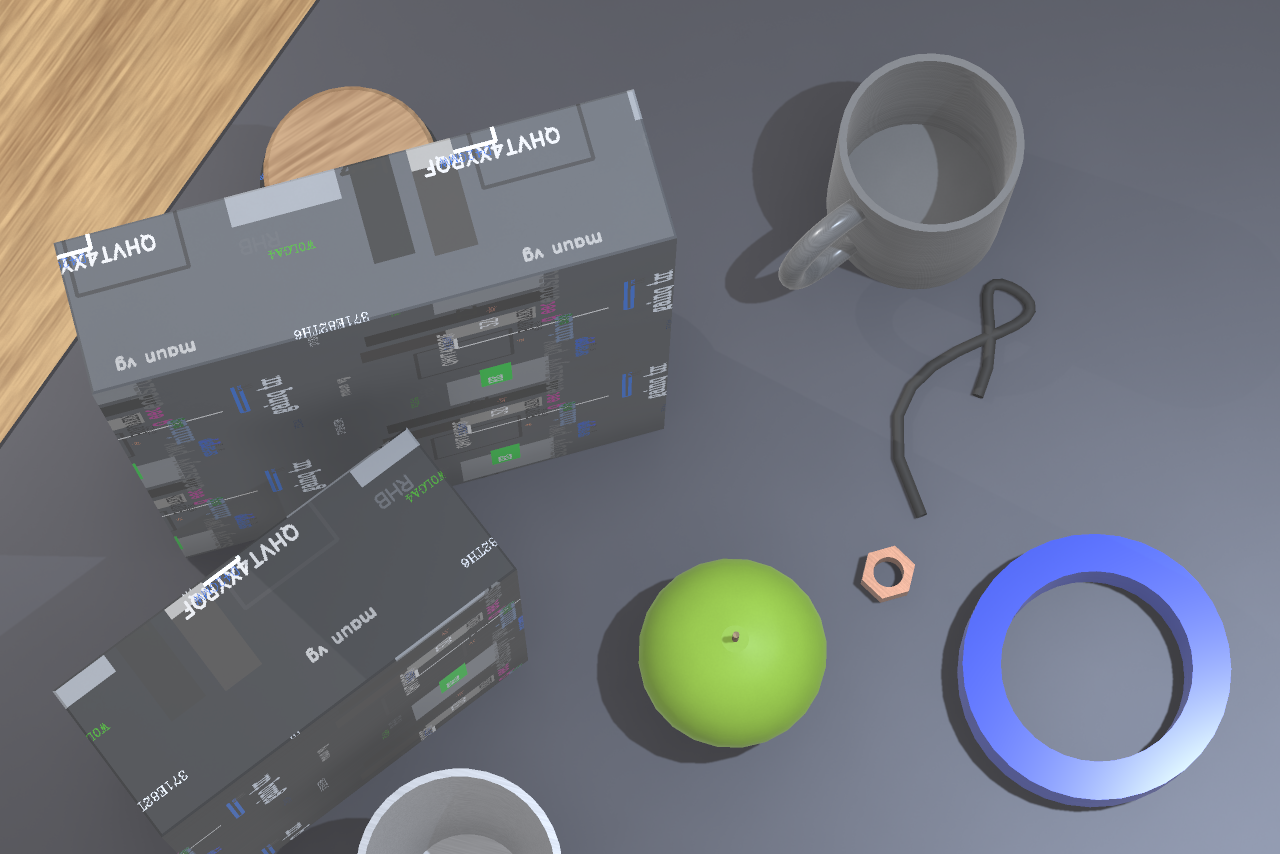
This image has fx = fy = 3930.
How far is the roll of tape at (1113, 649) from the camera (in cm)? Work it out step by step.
True size ≈ 10.9 cm
Opposite edges: (997, 766), (1189, 573)
Apparent size = √((1189 − 997)² + (766 − 573)²) = 272 px
Depth = focal length × true size / apparent size = 3930 × 10.9 / 272 = 157.5 cm
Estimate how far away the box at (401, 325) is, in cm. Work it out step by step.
True size ≈ 19.9 cm
Opposite edges: (99, 406), (675, 253)
Apparent size = √((675 − 99)² + (406 − 253)²) = 596 px
Depth = focal length × true size / apparent size = 3930 × 19.9 / 596 = 131.2 cm
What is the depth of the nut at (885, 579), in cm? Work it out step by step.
True size ≈ 2.3 cm
Opposite edges: (880, 602), (894, 546)
Apparent size = √((894 − 880)² + (602 − 546)²) = 58 px
Depth = focal length × true size / apparent size = 3930 × 2.3 / 58 = 155.8 cm
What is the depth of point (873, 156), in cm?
161.8
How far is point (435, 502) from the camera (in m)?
1.380
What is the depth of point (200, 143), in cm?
249.4
